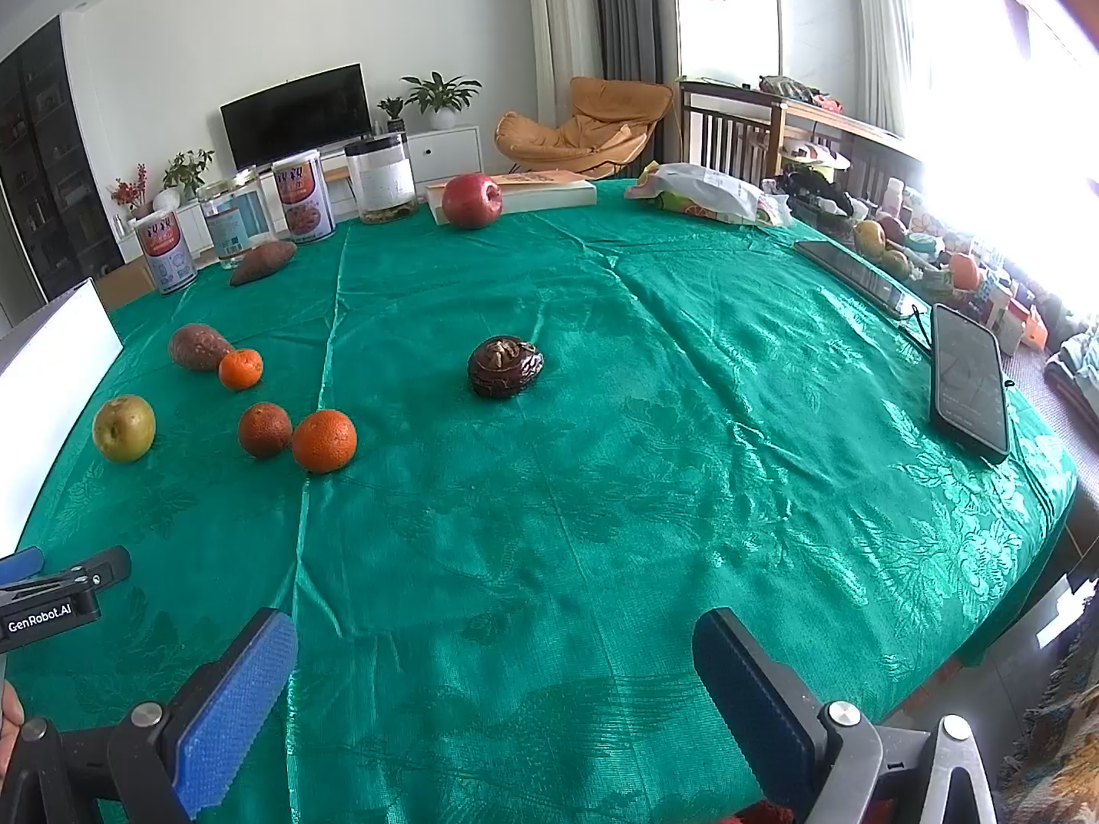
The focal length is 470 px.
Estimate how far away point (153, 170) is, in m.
1.971
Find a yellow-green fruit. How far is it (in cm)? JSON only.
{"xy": [124, 428], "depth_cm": 24.9}
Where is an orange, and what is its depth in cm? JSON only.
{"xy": [324, 441], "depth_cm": 22.9}
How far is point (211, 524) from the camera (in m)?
0.225
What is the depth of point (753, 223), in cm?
45.5
